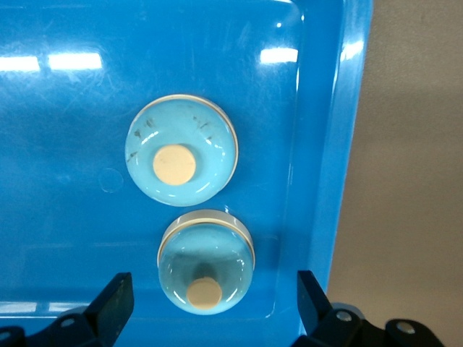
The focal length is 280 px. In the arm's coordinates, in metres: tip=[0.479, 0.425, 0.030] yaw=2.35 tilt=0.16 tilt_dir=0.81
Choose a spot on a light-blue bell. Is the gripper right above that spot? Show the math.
Light-blue bell: pixel (206, 264)
Going straight down, the gripper lands at: (214, 276)
Error right in the picture ≈ -0.005 m
Error up in the picture ≈ 0.012 m
Picture right, in the arm's axes = (cos(yaw), sin(yaw)) = (cos(2.35), sin(2.35)) = (-0.703, 0.711)
Picture up, in the arm's axes = (-sin(yaw), cos(yaw)) = (-0.711, -0.703)
Move = error right · picture right + error up · picture up = -0.005 · (-0.703, 0.711) + 0.012 · (-0.711, -0.703) = (-0.005, -0.012) m
Goal = tip + move = (0.479, 0.425) + (-0.005, -0.012) = (0.474, 0.413) m
Distance to move = √((-0.005)² + (-0.012)²) = 0.013 m
Lined up (within 0.02 m)? 0.013 < 0.02, so yes
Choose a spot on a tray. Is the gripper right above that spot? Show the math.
Tray: pixel (347, 108)
Going straight down, the gripper lands at: (214, 276)
Error right in the picture ≈ 0.069 m
Error up in the picture ≈ 0.095 m
Picture right, in the arm's axes = (cos(yaw), sin(yaw)) = (cos(2.35), sin(2.35)) = (-0.703, 0.711)
Picture up, in the arm's axes = (-sin(yaw), cos(yaw)) = (-0.711, -0.703)
Move = error right · picture right + error up · picture up = 0.069 · (-0.703, 0.711) + 0.095 · (-0.711, -0.703) = (-0.116, -0.018) m
Goal = tip + move = (0.479, 0.425) + (-0.116, -0.018) = (0.363, 0.407) m
Distance to move = √((-0.116)² + (-0.018)²) = 0.117 m
Lined up (within 0.02 m)? 0.117 ≥ 0.02, so no
